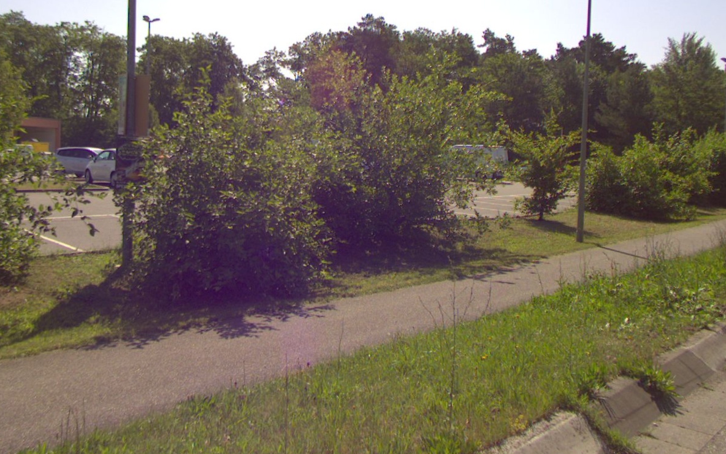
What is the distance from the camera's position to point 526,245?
14.7 metres

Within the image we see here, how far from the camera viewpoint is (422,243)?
1353cm

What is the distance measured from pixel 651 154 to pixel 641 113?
4560 centimetres

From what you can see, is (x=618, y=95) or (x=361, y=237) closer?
(x=361, y=237)

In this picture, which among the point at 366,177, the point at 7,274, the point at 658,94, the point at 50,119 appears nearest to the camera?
the point at 7,274

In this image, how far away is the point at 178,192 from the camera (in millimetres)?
8784

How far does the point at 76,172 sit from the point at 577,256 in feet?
31.1

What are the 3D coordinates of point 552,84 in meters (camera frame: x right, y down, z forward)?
(21.45, -15.79, 72.78)

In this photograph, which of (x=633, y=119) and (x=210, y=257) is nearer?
(x=210, y=257)

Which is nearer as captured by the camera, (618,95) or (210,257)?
(210,257)

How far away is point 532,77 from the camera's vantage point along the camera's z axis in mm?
70638

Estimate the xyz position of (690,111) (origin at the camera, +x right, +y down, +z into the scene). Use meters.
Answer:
(33.07, -11.63, 67.27)

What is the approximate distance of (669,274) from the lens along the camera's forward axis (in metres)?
9.27

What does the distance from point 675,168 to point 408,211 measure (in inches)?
815

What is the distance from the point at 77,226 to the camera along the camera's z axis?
1260cm

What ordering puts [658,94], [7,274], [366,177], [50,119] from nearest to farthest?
[7,274]
[366,177]
[658,94]
[50,119]

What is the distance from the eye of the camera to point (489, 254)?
12.9 meters

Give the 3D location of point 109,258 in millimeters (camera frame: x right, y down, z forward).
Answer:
(-3938, 496, 9087)

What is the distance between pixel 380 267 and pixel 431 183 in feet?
10.5

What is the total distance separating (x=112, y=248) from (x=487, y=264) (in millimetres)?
6393

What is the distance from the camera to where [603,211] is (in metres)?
23.7

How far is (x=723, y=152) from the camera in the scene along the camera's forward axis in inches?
1327

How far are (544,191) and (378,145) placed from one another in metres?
7.77
